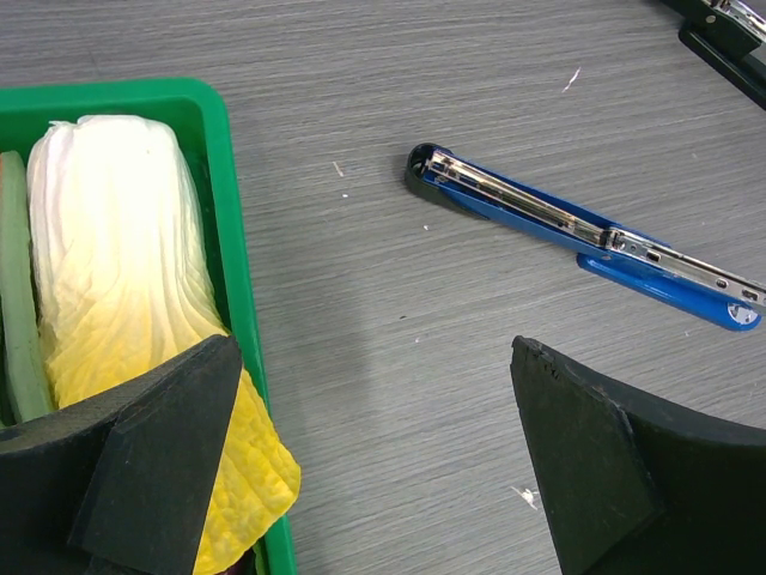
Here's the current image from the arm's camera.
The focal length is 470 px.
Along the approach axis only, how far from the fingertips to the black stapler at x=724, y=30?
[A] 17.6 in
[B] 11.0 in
B
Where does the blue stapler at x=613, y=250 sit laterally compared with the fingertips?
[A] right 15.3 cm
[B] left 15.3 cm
A
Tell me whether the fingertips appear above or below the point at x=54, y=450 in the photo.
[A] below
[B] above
B
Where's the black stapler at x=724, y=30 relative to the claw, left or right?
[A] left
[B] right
B
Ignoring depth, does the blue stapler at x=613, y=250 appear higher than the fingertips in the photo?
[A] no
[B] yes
B
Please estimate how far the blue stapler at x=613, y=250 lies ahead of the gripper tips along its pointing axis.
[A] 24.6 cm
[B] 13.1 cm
B
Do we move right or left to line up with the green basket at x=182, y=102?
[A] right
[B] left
B
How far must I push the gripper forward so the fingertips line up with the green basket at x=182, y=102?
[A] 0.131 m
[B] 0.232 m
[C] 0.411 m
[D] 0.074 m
A
